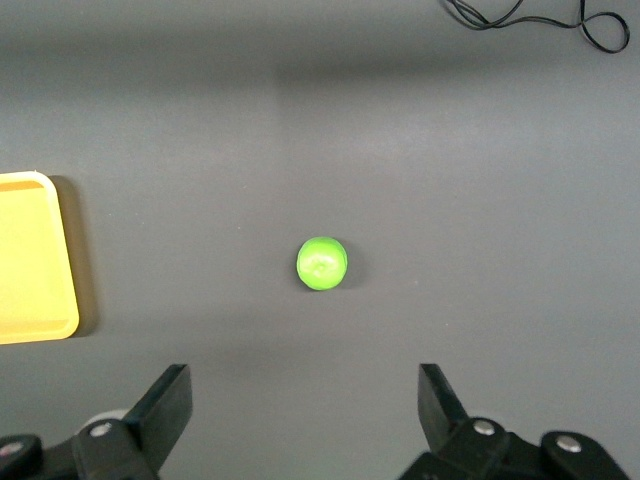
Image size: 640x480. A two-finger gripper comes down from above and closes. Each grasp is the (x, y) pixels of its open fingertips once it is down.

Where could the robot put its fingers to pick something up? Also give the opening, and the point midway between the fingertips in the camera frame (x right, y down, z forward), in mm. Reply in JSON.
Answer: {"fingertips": [[292, 259], [352, 267]], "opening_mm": 90, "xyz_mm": [-1, 32, 576]}

